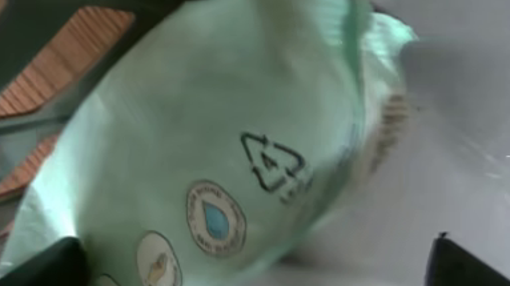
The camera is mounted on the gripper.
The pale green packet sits 3.0 centimetres from the gripper's fingertips.
